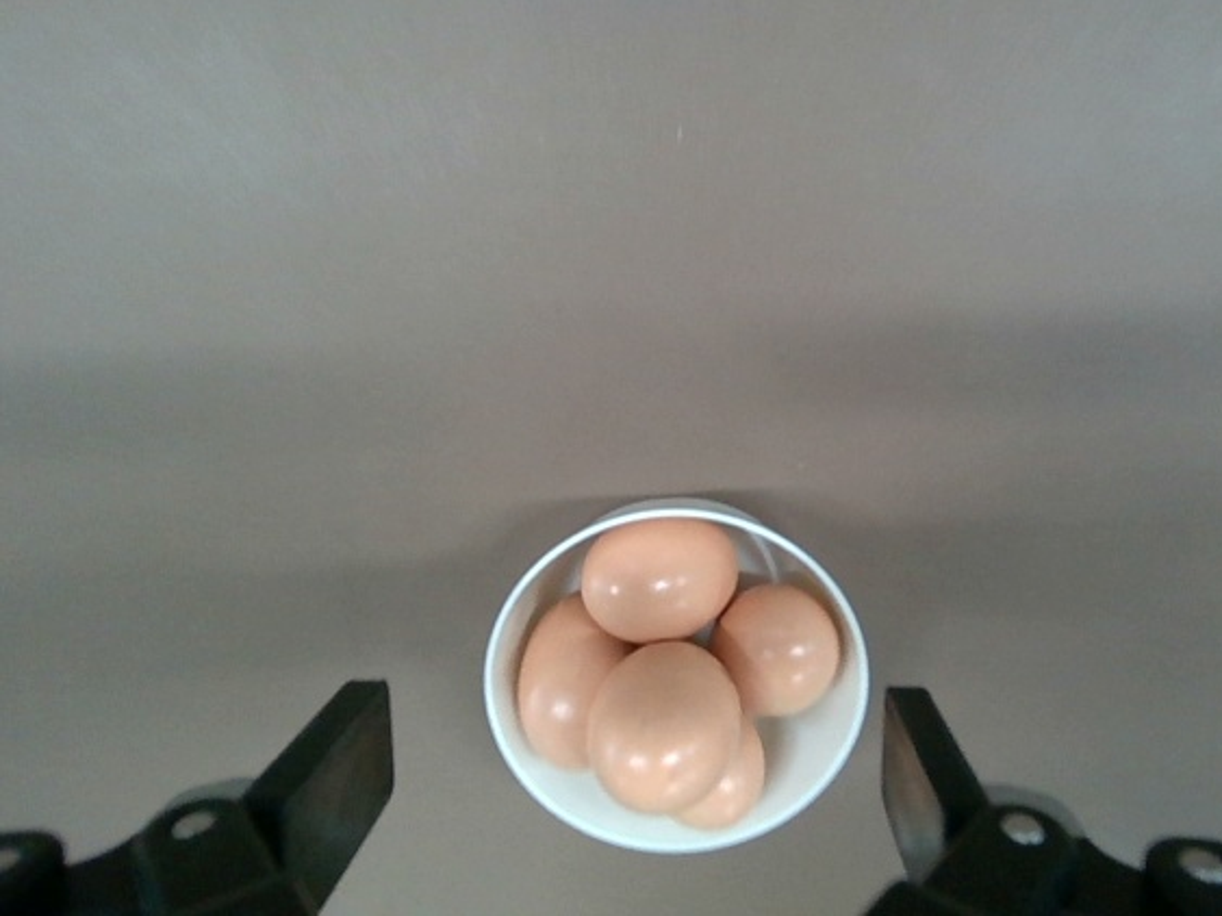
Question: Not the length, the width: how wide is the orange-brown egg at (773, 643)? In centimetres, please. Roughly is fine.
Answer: I'd say 4cm.

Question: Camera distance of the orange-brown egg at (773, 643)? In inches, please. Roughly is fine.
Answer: It's roughly 11in from the lens.

